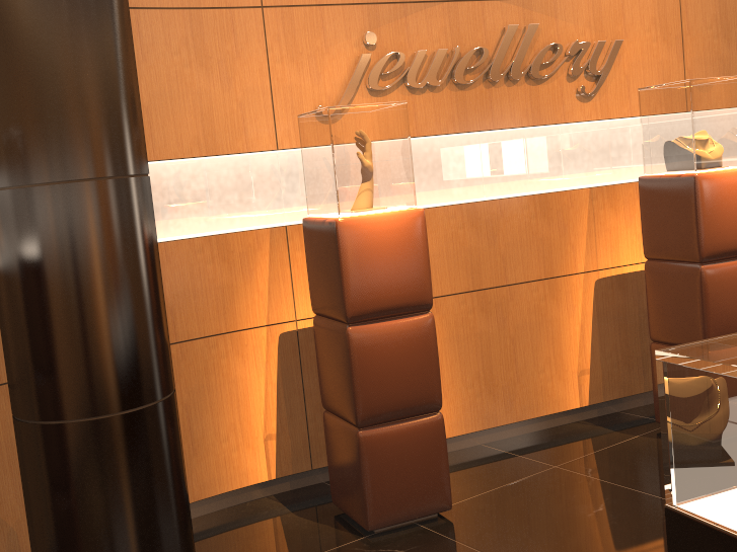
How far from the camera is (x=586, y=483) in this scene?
4661 mm

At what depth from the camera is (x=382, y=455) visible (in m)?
4.19

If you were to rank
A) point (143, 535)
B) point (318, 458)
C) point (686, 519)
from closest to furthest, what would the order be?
1. point (686, 519)
2. point (143, 535)
3. point (318, 458)

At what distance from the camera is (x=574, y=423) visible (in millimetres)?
5673

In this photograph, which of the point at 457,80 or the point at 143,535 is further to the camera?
the point at 457,80

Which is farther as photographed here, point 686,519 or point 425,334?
point 425,334

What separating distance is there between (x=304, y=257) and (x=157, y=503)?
1849 mm

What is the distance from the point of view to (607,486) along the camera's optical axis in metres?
4.60

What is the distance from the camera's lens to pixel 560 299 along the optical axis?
18.1 ft

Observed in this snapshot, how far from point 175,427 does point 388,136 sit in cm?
164

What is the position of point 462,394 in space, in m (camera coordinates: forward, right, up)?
(5.29, 0.55, -0.69)

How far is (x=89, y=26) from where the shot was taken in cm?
307

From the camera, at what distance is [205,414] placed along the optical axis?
461cm

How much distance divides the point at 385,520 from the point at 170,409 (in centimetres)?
133

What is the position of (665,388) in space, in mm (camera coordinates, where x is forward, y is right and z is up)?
(2115, 684, -259)

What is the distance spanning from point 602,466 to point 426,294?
4.93 feet

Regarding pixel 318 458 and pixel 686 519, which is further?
pixel 318 458

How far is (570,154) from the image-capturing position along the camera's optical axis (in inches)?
216

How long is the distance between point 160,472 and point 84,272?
80 cm

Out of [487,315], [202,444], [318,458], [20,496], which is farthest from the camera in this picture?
[487,315]

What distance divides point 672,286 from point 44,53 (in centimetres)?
362

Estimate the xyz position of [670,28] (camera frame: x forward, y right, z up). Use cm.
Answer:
(574, 191, 156)

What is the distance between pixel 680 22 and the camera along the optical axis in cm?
577
